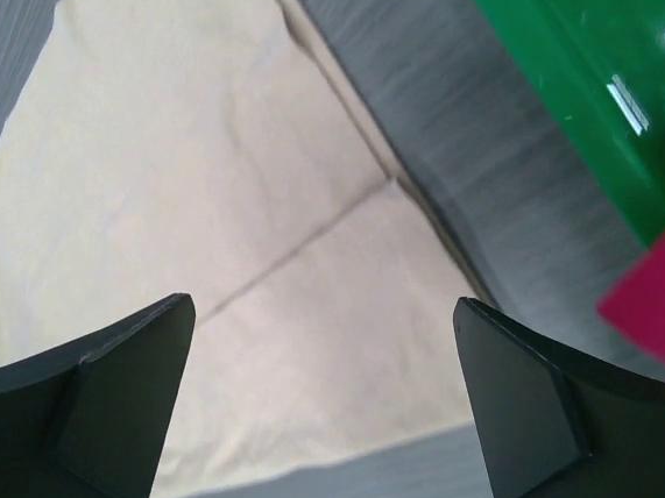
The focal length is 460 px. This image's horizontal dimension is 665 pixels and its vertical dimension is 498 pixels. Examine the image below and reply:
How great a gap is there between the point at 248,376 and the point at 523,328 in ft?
0.766

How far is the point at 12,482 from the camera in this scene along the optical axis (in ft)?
0.220

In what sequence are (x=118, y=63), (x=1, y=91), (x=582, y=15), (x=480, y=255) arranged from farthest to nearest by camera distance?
1. (x=1, y=91)
2. (x=118, y=63)
3. (x=480, y=255)
4. (x=582, y=15)

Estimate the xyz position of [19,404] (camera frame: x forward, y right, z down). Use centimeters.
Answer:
(6.7, -4.7, 2.3)

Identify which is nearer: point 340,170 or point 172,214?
point 340,170

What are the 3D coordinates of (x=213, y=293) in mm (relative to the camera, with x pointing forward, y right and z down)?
(301, -79, 30)

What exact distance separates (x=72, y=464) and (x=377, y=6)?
0.199m

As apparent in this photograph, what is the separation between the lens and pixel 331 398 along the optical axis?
0.280 meters

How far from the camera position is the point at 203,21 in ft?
0.794

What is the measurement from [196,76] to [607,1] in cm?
19.8

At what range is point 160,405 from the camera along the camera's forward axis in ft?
0.401

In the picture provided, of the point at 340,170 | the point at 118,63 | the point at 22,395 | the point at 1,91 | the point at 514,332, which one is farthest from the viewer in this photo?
the point at 1,91

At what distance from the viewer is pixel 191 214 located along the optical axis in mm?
288

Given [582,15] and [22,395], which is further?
[582,15]

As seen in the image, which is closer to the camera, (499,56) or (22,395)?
(22,395)

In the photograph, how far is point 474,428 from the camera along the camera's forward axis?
0.784 ft

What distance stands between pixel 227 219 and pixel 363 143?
101 millimetres

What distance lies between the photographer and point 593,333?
19.7 cm

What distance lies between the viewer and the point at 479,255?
8.29 inches

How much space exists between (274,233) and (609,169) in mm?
175

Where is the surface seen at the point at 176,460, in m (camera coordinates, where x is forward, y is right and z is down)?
(0.380, -0.132, 0.178)

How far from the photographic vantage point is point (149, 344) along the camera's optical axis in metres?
0.114

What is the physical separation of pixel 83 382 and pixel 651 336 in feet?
0.408
